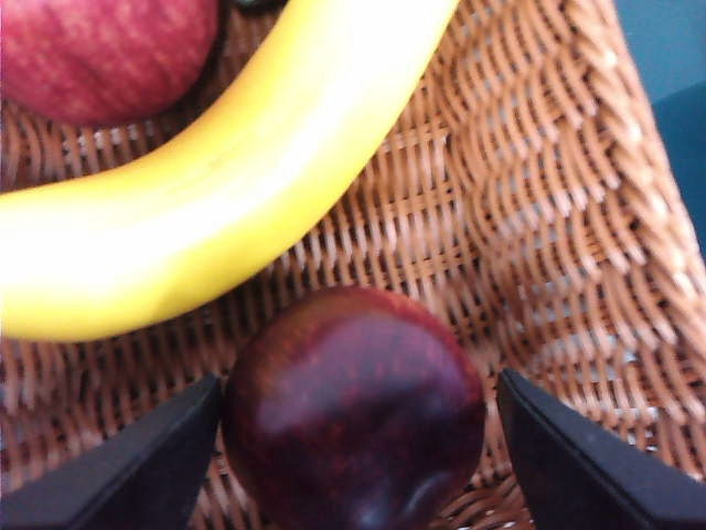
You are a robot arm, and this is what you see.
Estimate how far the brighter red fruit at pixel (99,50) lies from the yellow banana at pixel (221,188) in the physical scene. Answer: 1.6 inches
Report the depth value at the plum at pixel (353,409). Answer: 4.0 inches
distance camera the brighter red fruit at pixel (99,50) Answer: 4.5 inches
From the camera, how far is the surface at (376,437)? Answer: 3.9 inches
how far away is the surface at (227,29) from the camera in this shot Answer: 6.4 inches
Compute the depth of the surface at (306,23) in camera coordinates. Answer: 5.3 inches
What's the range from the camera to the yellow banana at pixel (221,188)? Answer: 4.8 inches
